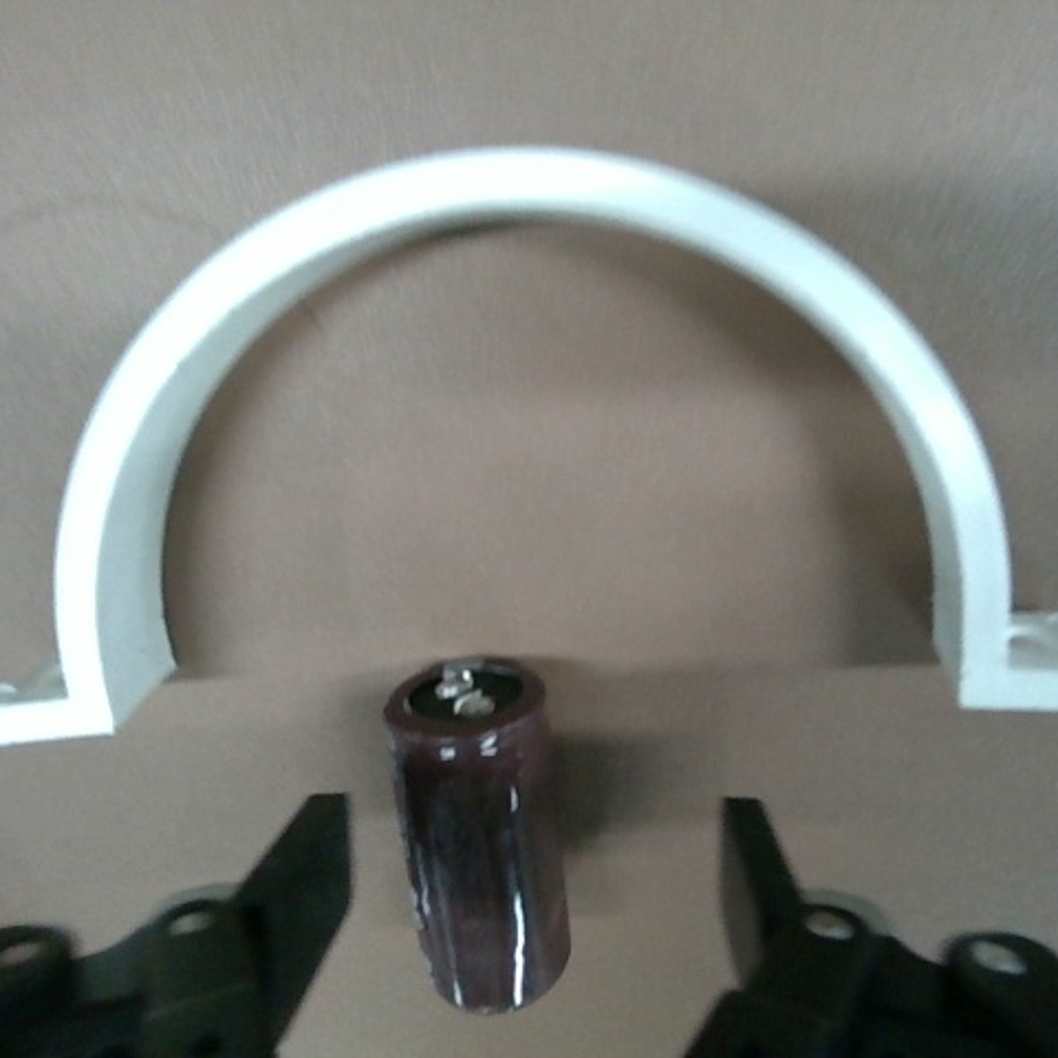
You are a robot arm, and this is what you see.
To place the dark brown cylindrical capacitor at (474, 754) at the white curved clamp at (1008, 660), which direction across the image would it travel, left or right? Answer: right
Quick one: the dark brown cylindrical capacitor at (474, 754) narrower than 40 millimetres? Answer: Yes
